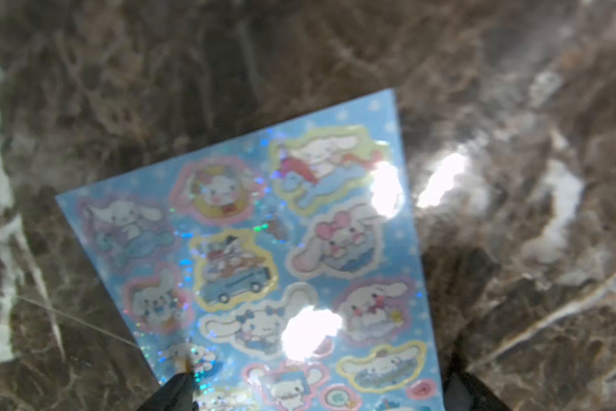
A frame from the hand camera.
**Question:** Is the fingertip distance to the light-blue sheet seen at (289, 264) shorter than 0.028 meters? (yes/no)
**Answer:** No.

